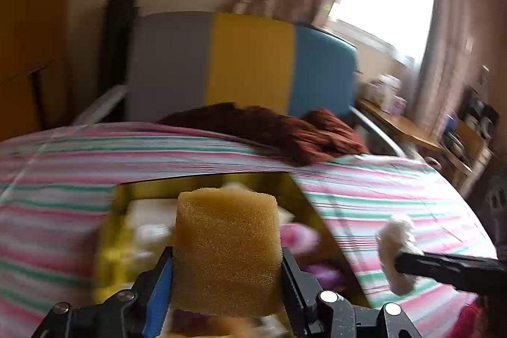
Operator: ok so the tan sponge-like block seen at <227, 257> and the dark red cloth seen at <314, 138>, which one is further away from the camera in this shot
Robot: the dark red cloth
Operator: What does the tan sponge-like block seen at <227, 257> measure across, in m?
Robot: 0.052 m
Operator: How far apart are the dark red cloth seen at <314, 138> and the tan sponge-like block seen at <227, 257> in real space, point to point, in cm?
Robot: 48.0 cm
